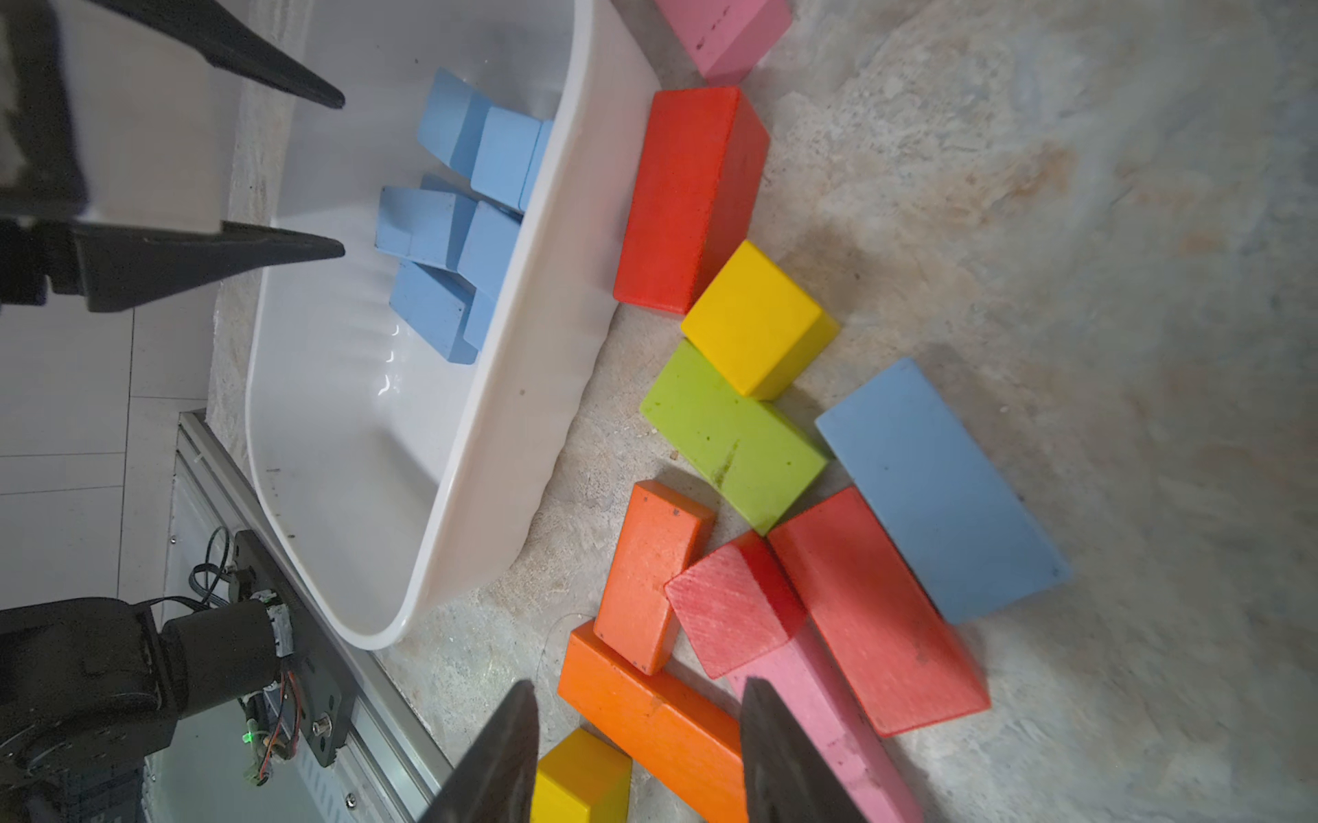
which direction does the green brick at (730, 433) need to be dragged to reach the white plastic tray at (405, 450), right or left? left
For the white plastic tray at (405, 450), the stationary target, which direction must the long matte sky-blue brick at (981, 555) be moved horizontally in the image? left
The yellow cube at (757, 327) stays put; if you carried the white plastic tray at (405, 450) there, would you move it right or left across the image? right
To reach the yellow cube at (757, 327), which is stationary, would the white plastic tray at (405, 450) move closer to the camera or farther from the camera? closer
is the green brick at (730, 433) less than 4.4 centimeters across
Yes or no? yes
